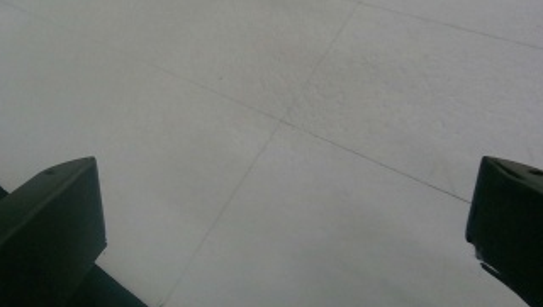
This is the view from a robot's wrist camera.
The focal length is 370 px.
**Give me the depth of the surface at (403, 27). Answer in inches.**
Around 8.3 in.

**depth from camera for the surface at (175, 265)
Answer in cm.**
Around 17.2 cm.

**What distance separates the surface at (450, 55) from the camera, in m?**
Around 0.198 m.

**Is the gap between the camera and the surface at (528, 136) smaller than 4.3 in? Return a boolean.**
False

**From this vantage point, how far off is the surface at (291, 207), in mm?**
Around 175 mm.

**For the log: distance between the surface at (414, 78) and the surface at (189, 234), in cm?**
Around 13.9 cm.

